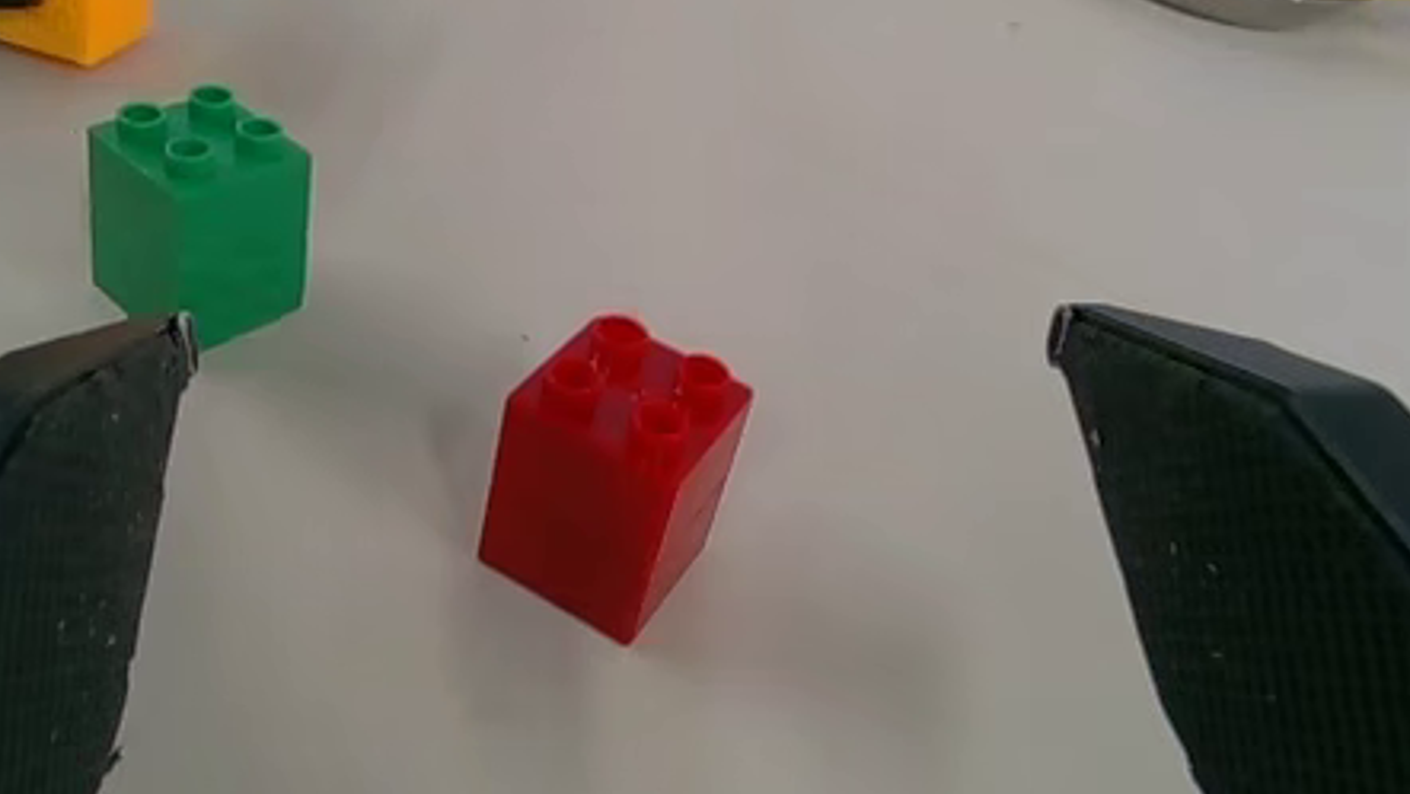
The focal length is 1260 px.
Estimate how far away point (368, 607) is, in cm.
21.2
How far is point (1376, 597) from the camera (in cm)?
6.6
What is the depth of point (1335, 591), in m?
0.068
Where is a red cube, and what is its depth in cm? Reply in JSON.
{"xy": [626, 428], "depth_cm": 19.4}
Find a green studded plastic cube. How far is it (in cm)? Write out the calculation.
Pixel: (199, 183)
Opposite edges: (90, 216), (307, 216)
Apparent size = 307 − 90 = 217 px
True size ≈ 4.1 cm
Distance from the camera = focal length × true size / apparent size = 1260 × 4.1 / 217 = 23.8 cm
